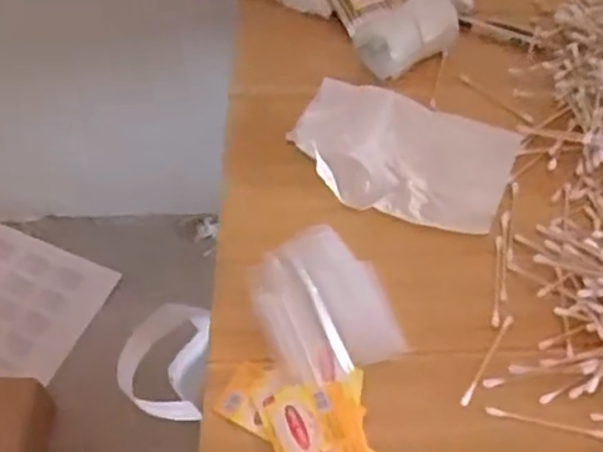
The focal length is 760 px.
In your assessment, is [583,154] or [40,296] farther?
[40,296]

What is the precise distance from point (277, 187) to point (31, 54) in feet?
3.171

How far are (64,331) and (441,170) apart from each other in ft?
2.801

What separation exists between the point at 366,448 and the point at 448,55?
364 millimetres

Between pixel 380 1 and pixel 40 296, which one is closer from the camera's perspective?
pixel 380 1

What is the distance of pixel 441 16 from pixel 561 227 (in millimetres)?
211

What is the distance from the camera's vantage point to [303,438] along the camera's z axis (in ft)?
1.547

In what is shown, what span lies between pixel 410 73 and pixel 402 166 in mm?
118

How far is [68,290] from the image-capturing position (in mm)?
1279

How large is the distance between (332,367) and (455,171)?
19.2 centimetres

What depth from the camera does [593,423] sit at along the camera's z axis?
47.6cm

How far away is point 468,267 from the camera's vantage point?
1.788 ft

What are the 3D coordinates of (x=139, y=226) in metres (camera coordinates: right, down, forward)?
(-0.284, 0.001, 1.331)

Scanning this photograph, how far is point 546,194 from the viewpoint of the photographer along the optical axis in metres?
0.585

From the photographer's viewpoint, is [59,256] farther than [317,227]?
Yes

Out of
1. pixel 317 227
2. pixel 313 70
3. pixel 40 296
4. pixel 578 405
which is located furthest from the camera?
pixel 40 296

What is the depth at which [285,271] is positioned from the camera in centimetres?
53.7

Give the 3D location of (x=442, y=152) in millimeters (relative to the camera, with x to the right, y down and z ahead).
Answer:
(111, -58, 599)

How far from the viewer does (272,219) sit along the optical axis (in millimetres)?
562

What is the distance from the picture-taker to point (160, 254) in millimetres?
1308

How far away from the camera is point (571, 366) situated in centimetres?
49.6

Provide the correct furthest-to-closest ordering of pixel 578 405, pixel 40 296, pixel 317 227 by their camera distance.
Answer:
pixel 40 296 > pixel 317 227 > pixel 578 405

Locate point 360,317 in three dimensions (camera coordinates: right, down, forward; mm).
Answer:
(40, 63, 519)
